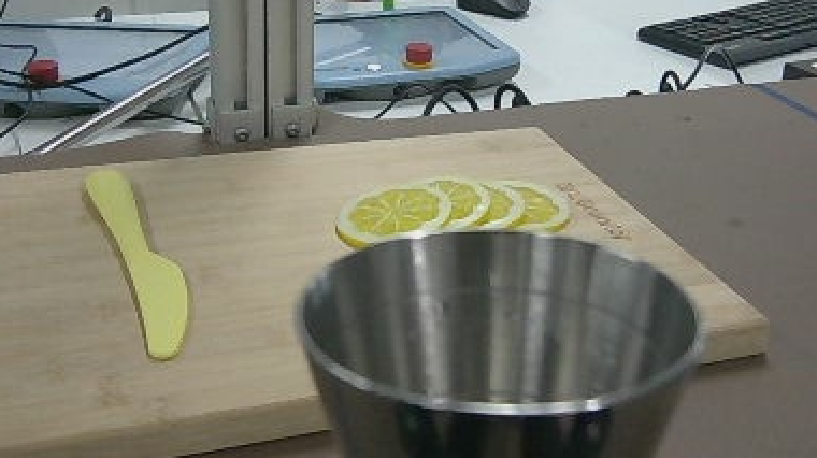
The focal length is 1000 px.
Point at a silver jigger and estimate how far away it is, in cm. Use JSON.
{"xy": [502, 373], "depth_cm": 14.5}
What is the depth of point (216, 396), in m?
0.373
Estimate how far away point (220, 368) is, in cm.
38.9
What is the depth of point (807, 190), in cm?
61.5
